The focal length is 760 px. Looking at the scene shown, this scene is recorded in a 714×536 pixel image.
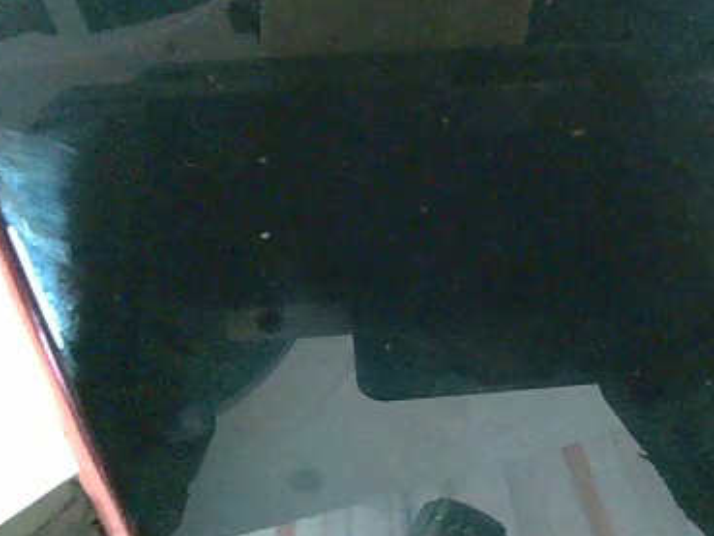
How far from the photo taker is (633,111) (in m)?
0.069

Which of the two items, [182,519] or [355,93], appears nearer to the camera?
[355,93]

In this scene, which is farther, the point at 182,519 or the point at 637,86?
the point at 182,519

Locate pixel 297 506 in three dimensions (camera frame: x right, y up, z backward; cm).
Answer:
(-0.7, -2.7, -8.9)

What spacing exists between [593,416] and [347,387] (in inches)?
1.09

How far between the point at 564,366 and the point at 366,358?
0.021 metres

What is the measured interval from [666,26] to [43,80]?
5.6cm

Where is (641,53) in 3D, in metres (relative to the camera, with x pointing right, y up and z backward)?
(0.026, 0.020, -0.067)

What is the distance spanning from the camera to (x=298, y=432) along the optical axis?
0.085 m

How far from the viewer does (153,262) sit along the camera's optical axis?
76mm

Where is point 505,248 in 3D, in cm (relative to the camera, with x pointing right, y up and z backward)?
(1.5, 0.2, -7.5)

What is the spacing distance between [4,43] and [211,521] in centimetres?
5.6

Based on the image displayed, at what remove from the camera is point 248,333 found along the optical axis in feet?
0.261

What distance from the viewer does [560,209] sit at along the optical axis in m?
0.073

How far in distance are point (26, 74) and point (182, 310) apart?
1.04 inches

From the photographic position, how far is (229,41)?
6.7 cm

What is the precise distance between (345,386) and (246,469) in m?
0.015

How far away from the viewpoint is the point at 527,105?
6.9cm

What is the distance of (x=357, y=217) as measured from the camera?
74 millimetres

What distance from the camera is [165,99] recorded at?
69 millimetres
